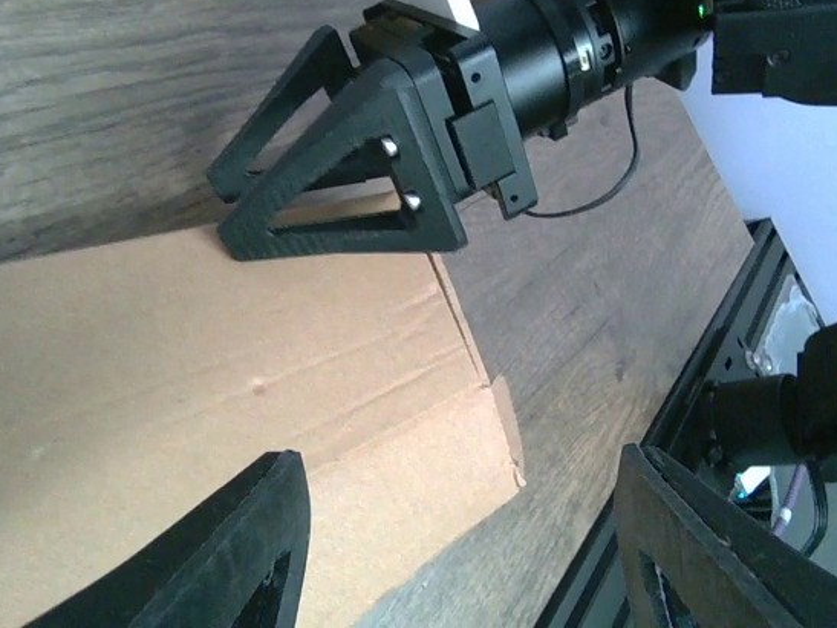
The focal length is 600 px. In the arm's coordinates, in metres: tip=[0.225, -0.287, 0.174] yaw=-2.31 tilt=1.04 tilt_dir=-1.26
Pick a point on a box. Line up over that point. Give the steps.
Box: at (135, 368)
Spot straight below the gripper: (163, 508)
Error right in the picture ≈ -0.028 m
Error up in the picture ≈ 0.037 m
Picture right, in the arm's axes = (cos(yaw), sin(yaw)) = (cos(-2.31), sin(-2.31)) = (-0.674, -0.739)
Picture up, in the arm's axes = (-sin(yaw), cos(yaw)) = (0.739, -0.674)
Move = error right × picture right + error up × picture up = -0.028 × (-0.674, -0.739) + 0.037 × (0.739, -0.674) = (0.046, -0.004) m
Target = tip + move = (0.225, -0.287) + (0.046, -0.004) = (0.271, -0.291) m
Distance to move = √(0.046² + (-0.004)²) = 0.046 m
Lined up to begin with (within 0.02 m)? 0.046 ≥ 0.02, so no
